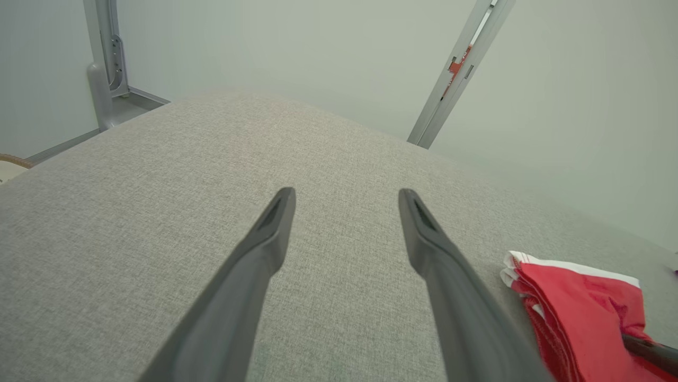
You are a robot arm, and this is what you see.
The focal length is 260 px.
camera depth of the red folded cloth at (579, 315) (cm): 19
